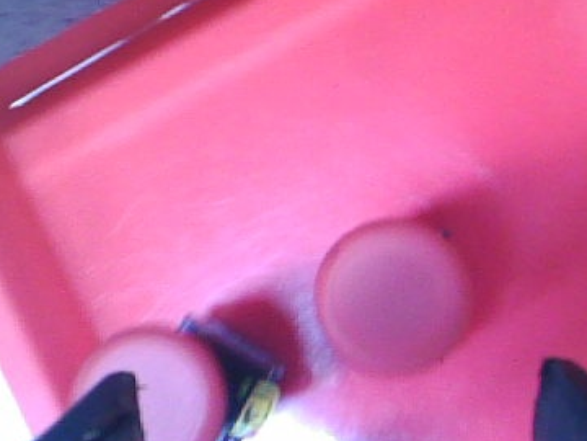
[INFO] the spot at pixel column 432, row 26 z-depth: 0.273 metres
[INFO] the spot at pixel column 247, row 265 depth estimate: 0.275 metres
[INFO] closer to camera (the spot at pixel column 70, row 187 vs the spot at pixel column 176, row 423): the spot at pixel column 176, row 423
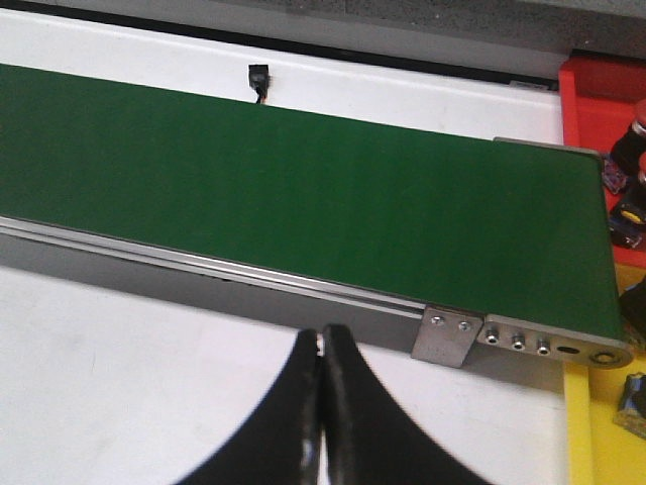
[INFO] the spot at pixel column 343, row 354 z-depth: 0.098 metres
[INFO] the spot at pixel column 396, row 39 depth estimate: 0.528 metres
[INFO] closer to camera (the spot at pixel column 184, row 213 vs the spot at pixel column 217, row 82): the spot at pixel column 184, row 213
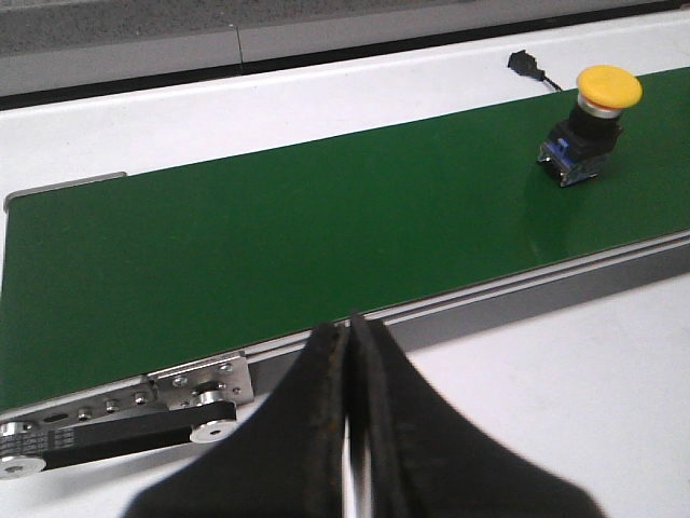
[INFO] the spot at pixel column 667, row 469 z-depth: 0.325 metres
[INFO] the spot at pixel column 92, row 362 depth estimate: 0.285 metres
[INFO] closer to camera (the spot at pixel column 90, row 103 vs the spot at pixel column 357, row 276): the spot at pixel column 357, row 276
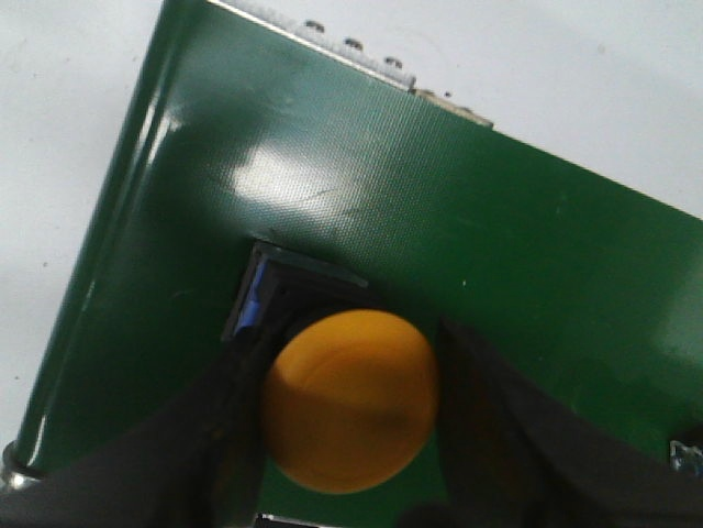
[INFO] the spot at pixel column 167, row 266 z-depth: 0.166 metres
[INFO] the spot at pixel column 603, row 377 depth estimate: 0.212 metres
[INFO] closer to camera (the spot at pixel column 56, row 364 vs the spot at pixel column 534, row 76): the spot at pixel column 56, row 364
